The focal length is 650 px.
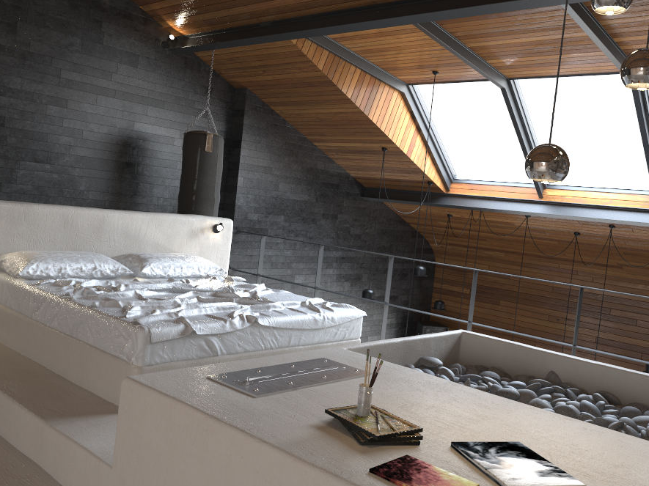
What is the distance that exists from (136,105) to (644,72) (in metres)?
5.75

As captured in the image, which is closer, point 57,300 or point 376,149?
point 57,300

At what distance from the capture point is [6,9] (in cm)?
577

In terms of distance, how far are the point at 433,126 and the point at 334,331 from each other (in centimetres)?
460

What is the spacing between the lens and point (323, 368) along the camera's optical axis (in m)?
2.97

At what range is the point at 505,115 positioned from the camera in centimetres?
745

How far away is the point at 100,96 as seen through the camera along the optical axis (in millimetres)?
6559

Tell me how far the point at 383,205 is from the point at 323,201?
1.40 meters

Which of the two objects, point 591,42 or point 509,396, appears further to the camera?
point 591,42

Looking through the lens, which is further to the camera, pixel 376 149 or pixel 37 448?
pixel 376 149

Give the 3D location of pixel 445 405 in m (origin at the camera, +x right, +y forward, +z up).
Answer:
(0.49, 2.64, -0.65)

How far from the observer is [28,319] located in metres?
4.03

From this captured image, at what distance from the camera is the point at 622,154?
699 centimetres

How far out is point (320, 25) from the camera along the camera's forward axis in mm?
5694

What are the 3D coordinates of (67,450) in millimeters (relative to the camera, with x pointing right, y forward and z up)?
(-1105, 2809, -893)

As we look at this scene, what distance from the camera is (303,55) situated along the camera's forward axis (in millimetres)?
6517

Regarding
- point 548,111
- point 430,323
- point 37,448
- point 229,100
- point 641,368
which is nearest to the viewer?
point 37,448

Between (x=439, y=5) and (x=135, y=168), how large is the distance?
3704 mm

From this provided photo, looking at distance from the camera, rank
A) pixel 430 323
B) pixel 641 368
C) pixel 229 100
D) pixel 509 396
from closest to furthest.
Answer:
pixel 509 396
pixel 229 100
pixel 641 368
pixel 430 323

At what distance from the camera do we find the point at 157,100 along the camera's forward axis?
7071 millimetres

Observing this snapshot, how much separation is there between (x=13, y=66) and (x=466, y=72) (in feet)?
14.7

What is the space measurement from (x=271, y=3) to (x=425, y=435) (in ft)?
15.2

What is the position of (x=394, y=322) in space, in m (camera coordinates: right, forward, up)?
(1.15, 10.63, -1.30)
